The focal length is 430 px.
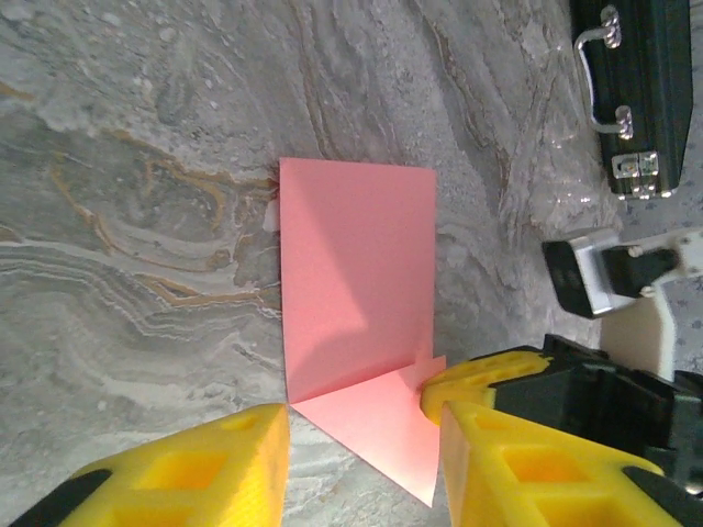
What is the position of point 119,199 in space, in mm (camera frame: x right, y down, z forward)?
(-71, -19, 127)

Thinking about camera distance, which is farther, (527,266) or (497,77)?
(527,266)

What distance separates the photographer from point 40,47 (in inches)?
4.40

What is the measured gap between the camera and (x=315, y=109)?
18.1cm

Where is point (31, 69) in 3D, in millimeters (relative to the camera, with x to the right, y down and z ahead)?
(-84, -50, 111)

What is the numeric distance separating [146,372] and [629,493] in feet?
0.42

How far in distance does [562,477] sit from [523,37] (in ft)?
1.13

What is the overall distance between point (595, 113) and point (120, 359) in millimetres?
483

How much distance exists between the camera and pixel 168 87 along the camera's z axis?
0.447 feet

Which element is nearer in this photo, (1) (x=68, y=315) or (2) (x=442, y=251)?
(1) (x=68, y=315)

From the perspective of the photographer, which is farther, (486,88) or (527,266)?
(527,266)

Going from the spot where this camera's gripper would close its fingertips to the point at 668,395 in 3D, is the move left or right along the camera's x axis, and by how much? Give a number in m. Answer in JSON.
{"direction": "right", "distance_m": 0.127}

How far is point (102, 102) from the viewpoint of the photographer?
12.3 cm

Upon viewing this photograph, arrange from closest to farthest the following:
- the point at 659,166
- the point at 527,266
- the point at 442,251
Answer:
1. the point at 442,251
2. the point at 527,266
3. the point at 659,166

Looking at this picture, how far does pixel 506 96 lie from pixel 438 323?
0.581 ft

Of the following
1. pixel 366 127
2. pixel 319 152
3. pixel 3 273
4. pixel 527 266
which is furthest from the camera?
pixel 527 266

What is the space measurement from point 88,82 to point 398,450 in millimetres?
209

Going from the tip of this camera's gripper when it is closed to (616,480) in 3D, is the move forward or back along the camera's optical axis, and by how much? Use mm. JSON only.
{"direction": "back", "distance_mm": 34}

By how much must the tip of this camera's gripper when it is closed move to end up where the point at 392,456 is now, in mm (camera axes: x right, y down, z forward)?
(18, 67, 135)

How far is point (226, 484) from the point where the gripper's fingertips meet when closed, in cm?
3.8

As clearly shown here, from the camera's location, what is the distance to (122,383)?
0.13 metres

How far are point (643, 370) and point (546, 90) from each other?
10.25 inches

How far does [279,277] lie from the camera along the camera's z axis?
6.74 inches

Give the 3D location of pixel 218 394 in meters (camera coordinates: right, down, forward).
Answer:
(-0.050, 0.047, 0.153)

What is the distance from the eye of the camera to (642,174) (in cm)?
45.8

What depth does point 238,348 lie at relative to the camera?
0.522ft

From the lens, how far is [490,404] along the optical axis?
19.6 centimetres
